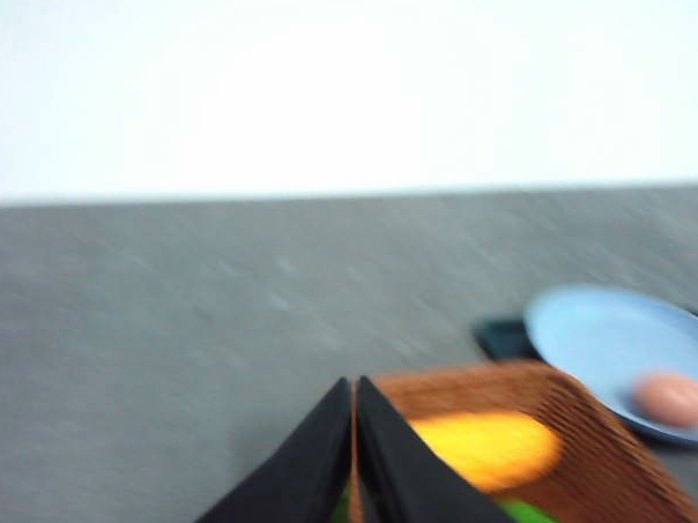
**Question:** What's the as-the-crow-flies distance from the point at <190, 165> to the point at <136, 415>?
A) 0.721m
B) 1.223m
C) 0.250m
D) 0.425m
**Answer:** D) 0.425m

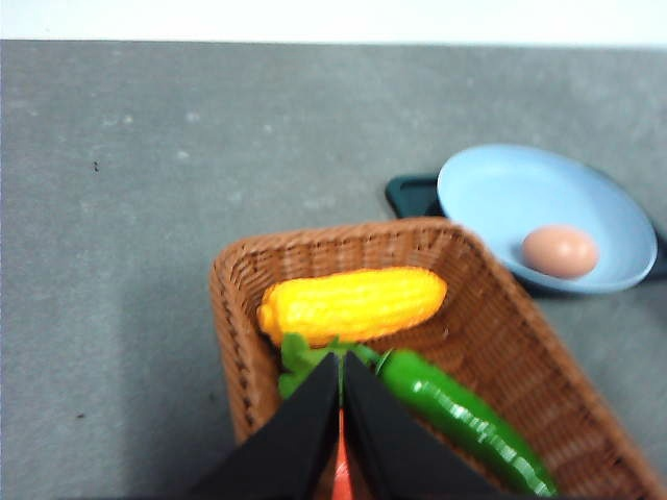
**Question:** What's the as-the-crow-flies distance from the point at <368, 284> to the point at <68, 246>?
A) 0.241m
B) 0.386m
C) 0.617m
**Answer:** A) 0.241m

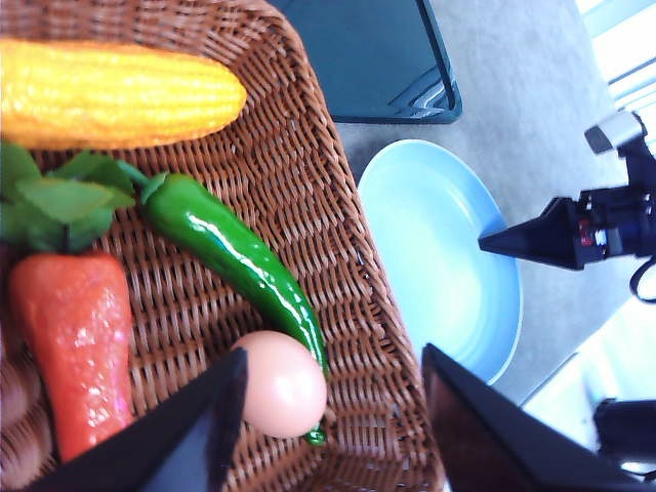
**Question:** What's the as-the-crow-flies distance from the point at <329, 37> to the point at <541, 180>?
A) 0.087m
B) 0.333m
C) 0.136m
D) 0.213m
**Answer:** B) 0.333m

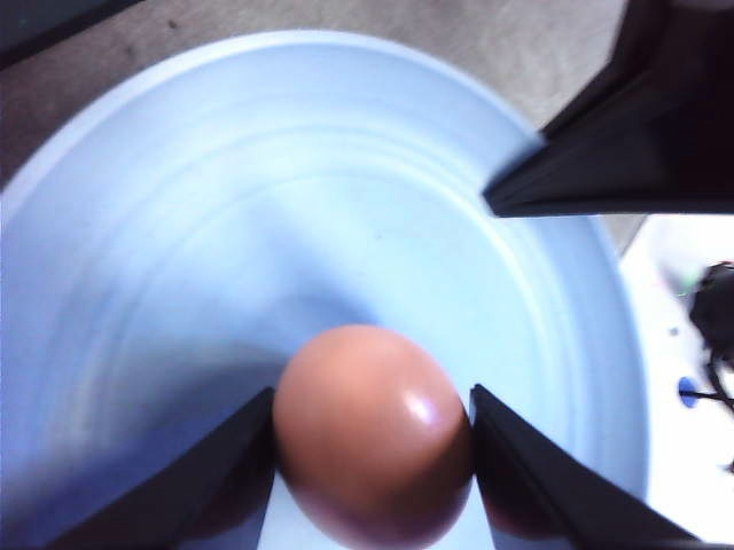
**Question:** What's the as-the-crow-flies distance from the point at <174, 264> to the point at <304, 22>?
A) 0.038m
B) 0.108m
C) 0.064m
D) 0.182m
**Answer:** D) 0.182m

